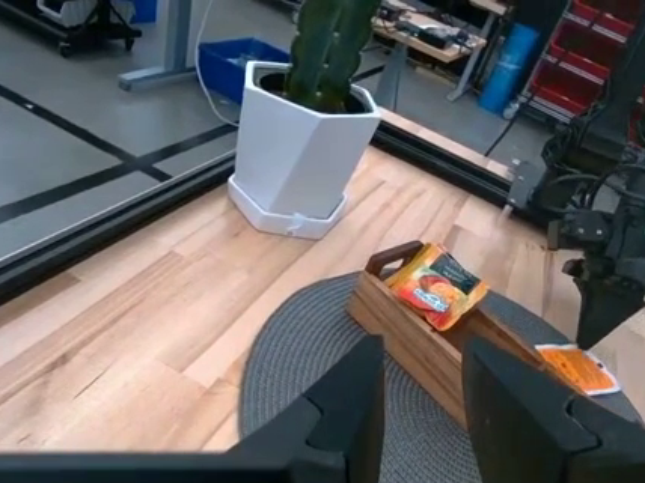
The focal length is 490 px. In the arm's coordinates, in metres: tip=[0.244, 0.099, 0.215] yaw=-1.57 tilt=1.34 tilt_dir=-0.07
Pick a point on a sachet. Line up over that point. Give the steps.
Sachet: pixel (437, 286)
Going straight down, the gripper lands: below the image
Offset right in the image ≈ 0.085 m
Offset up in the image ≈ 0.263 m
Image right, in the arm's axes = (cos(yaw), sin(yaw)) = (cos(-1.57), sin(-1.57)) = (0.001, -1.000)
Image up, in the arm's axes = (-sin(yaw), cos(yaw)) = (1.000, 0.001)
Move = offset right · image right + offset up · image up = 0.085 · (0.001, -1.000) + 0.263 · (1.000, 0.001) = (0.263, -0.085) m
Goal = tip + move = (0.244, 0.099) + (0.263, -0.085) = (0.507, 0.014) m
Distance to move = √(0.263² + (-0.085)²) = 0.276 m
Lined up already (within 0.02 m)? 0.276 ≥ 0.02, so no
